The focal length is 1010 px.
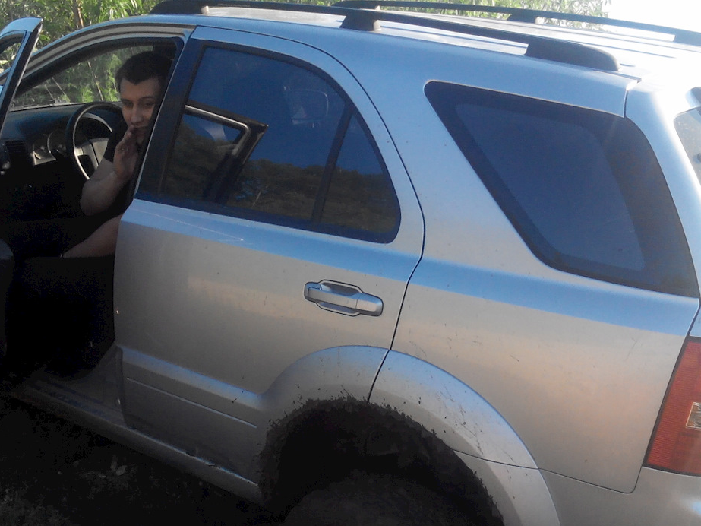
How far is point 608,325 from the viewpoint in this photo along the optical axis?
252 centimetres

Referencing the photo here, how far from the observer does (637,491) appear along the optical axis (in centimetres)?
252

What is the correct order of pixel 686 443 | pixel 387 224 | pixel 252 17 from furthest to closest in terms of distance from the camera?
1. pixel 252 17
2. pixel 387 224
3. pixel 686 443

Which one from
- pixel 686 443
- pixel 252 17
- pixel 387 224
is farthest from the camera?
pixel 252 17

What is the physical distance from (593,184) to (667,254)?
10.8 inches

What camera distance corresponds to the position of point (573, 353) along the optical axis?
2564 millimetres

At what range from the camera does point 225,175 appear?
3456 millimetres

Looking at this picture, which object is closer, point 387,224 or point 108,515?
point 387,224

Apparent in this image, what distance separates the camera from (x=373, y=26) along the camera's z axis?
3264 millimetres

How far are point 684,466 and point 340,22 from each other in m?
1.80

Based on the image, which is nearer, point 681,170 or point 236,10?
point 681,170

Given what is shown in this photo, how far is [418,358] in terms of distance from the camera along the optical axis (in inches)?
110

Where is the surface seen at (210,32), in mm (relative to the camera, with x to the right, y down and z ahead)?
(-493, -806, 3634)

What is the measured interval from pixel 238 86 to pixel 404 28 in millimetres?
610

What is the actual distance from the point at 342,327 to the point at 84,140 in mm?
2532

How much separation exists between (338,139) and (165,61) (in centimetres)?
148

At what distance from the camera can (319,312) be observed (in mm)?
3026

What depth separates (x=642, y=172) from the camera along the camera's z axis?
2586mm

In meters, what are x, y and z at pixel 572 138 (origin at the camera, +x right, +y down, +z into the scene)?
(0.58, -0.32, 2.70)

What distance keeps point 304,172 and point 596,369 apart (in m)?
1.17

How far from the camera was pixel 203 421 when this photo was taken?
3.45 meters

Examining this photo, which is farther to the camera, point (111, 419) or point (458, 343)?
point (111, 419)

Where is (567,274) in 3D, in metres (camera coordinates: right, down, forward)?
(0.57, 0.03, 2.64)
